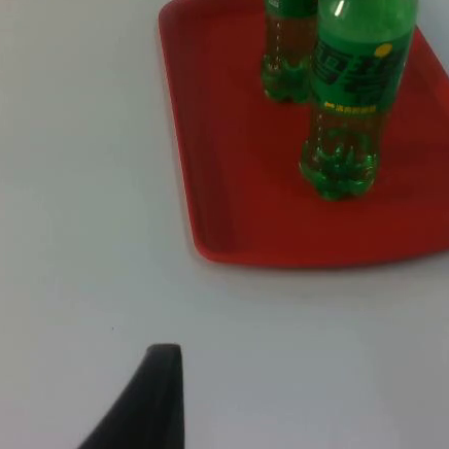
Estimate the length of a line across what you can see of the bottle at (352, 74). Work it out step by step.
Actual size ≈ 5.8 cm
Edge pixels: (311, 69), (399, 81)
Apparent size = sqrt((399 - 311)^2 + (81 - 69)^2) = 89 px
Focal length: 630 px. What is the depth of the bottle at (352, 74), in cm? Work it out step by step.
Distance = focal length * actual size / apparent size = 630 * 5.8 / 89 = 41.1 cm
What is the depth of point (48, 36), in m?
0.67
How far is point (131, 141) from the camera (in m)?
0.56
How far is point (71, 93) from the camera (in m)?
0.61
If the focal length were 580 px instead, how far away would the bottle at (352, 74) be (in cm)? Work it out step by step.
Distance = focal length * actual size / apparent size = 580 * 5.8 / 89 = 37.8 cm
